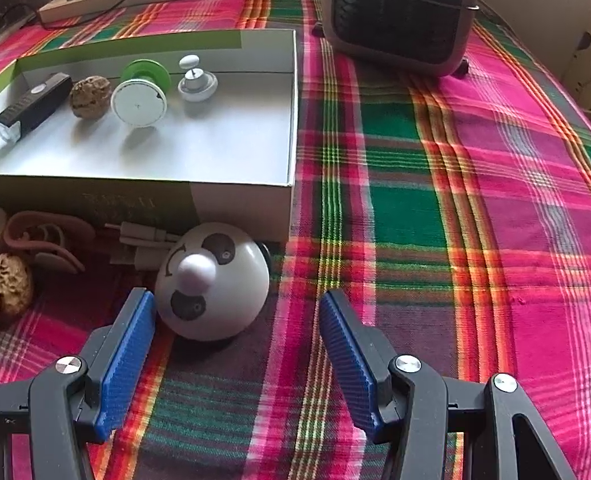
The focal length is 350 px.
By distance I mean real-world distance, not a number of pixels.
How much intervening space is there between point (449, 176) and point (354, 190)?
0.190ft

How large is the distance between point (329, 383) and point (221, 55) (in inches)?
8.31

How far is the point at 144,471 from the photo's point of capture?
94 mm

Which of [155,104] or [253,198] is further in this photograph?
[155,104]

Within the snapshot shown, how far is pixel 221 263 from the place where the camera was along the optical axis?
4.68 inches

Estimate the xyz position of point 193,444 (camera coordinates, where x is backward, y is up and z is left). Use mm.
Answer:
(-102, -71, 31)

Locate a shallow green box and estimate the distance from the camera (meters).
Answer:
[99,196], 0.124 meters

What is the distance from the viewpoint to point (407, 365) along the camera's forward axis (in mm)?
81

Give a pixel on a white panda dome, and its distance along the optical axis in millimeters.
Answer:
(213, 281), 116 millimeters

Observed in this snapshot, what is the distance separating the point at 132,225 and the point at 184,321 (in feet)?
0.157

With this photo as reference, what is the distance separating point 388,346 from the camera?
8.9 cm

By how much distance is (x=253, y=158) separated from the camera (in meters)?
0.177

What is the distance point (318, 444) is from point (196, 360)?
0.053m

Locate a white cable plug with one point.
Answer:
[139,238]

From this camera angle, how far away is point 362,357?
0.084 meters

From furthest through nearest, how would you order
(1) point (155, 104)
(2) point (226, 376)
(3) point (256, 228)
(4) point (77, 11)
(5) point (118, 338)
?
(4) point (77, 11), (1) point (155, 104), (3) point (256, 228), (2) point (226, 376), (5) point (118, 338)

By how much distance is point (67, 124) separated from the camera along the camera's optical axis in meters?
0.191

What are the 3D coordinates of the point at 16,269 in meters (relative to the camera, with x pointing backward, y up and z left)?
(-0.113, -0.016, 0.116)

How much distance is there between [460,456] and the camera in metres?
0.102

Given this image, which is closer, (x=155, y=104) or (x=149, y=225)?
(x=149, y=225)
